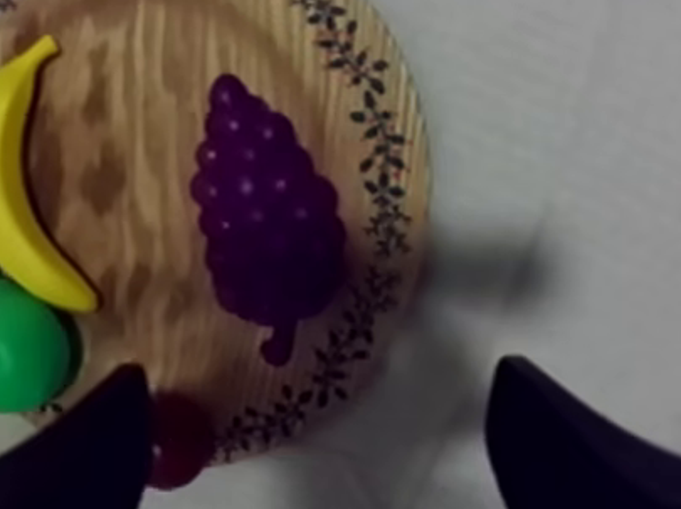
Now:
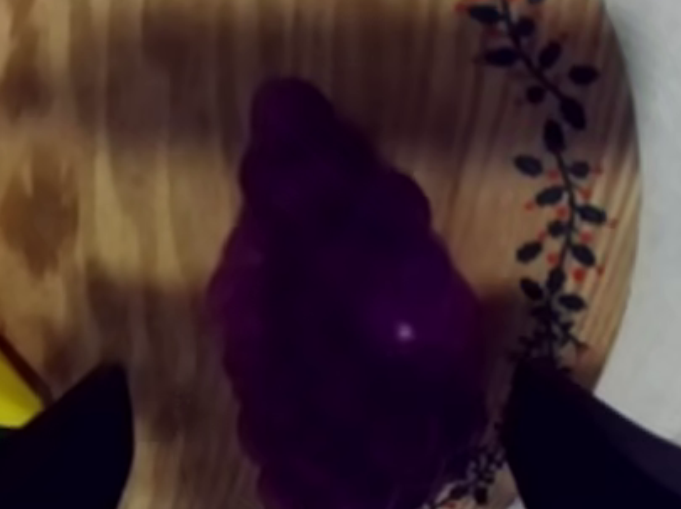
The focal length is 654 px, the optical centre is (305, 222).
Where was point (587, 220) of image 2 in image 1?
[395, 143]
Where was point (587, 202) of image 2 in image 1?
[393, 132]
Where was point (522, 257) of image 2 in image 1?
[363, 169]
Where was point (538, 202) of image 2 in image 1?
[367, 136]
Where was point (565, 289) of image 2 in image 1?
[390, 184]
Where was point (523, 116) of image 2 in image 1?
[352, 92]
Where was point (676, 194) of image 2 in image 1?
[459, 129]
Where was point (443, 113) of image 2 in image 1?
[311, 97]
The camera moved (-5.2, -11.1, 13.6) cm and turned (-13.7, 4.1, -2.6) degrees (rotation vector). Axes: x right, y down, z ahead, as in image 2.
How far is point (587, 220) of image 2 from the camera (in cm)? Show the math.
Same point in image 1: (395, 143)
Lens distortion: too large to triangulate
Estimated depth ≈ 16.7 cm
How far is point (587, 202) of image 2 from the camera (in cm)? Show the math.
Same point in image 1: (393, 132)
Lens distortion: too large to triangulate
Estimated depth ≈ 16.5 cm
